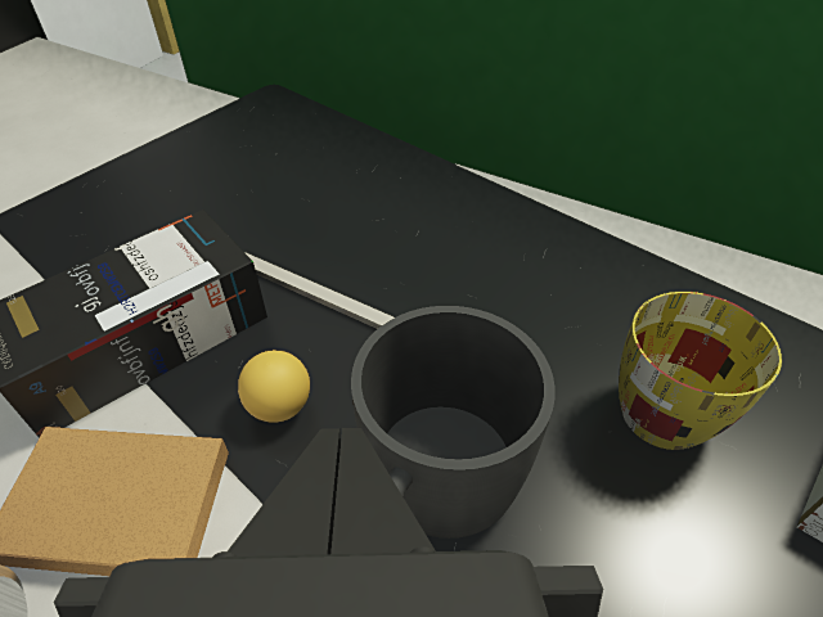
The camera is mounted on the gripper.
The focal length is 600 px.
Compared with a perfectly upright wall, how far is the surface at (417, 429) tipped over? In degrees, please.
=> 90
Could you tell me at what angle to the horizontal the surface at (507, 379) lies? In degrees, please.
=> 87
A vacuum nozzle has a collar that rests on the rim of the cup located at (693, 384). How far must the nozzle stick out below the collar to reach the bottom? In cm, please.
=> 6.3
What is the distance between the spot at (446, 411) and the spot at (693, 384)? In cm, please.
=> 14.1
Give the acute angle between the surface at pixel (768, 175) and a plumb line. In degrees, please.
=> 0
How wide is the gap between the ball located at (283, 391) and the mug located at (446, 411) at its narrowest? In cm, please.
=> 4.0
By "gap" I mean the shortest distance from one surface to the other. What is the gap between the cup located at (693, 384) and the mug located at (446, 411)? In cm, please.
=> 5.1
